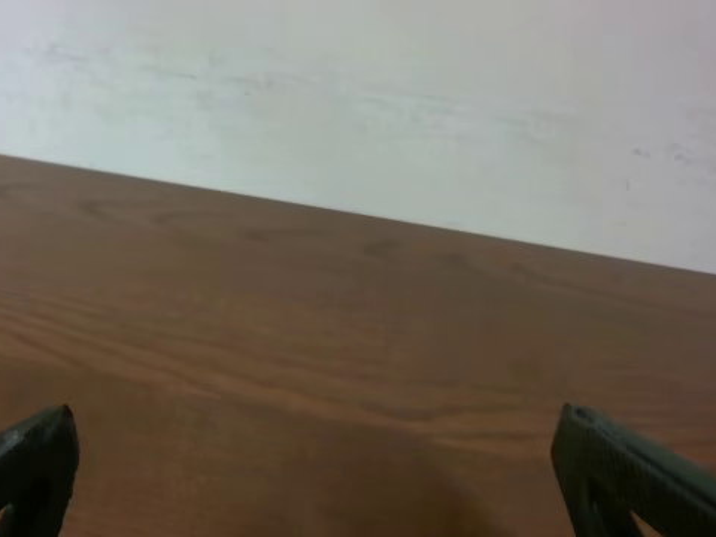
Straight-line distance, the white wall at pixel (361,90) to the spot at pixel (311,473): 15.6 in.
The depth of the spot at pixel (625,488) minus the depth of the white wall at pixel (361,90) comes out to -17.4 in.
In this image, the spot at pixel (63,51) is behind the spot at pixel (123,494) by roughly 11.3 in.
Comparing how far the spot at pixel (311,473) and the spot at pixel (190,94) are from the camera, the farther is the spot at pixel (190,94).
